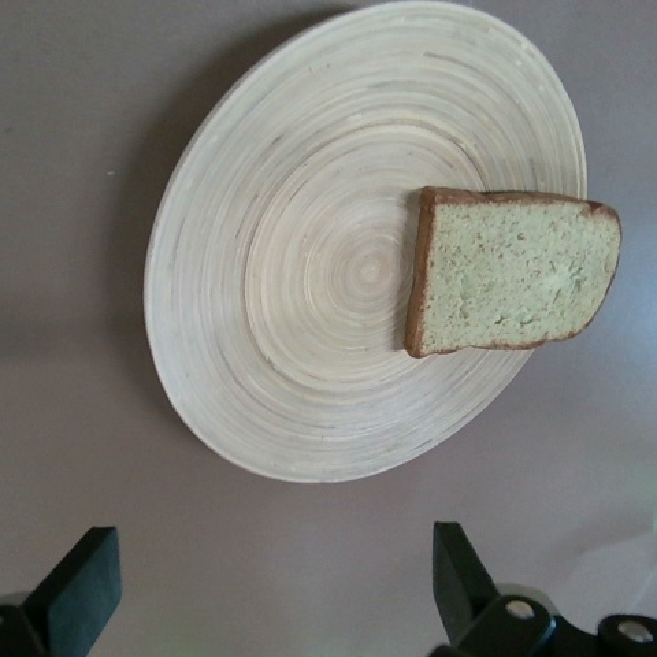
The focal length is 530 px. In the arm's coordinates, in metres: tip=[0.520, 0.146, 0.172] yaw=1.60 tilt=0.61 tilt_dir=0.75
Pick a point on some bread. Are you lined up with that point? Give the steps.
Bread: at (513, 266)
Spot straight below the gripper: (174, 327)
Error right in the image ≈ 0.224 m
Error up in the image ≈ -0.007 m (as if seen from straight overhead; perspective puts the point's pixel above the landing spot)
Image right, in the arm's axes = (cos(yaw), sin(yaw)) = (cos(1.60), sin(1.60)) = (-0.029, 1.000)
Image up, in the arm's axes = (-sin(yaw), cos(yaw)) = (-1.000, -0.029)
Move = error right × image right + error up × image up = 0.224 × (-0.029, 1.000) + (-0.007) × (-1.000, -0.029) = (0.001, 0.224) m
Target = tip + move = (0.520, 0.146) + (0.001, 0.224) = (0.521, 0.370) m
Distance to move = √(0.001² + 0.224²) = 0.224 m
Lined up (within 0.02 m)? 0.224 ≥ 0.02, so no
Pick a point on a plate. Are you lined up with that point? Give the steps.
Plate: at (278, 281)
Spot straight below the gripper: (174, 327)
Error right in the image ≈ 0.069 m
Error up in the image ≈ 0.002 m
Image right, in the arm's axes = (cos(yaw), sin(yaw)) = (cos(1.60), sin(1.60)) = (-0.029, 1.000)
Image up, in the arm's axes = (-sin(yaw), cos(yaw)) = (-1.000, -0.029)
Move = error right × image right + error up × image up = 0.069 × (-0.029, 1.000) + 0.002 × (-1.000, -0.029) = (-0.004, 0.069) m
Target = tip + move = (0.520, 0.146) + (-0.004, 0.069) = (0.516, 0.215) m
Distance to move = √((-0.004)² + 0.069²) = 0.069 m
Lined up (within 0.02 m)? 0.069 ≥ 0.02, so no
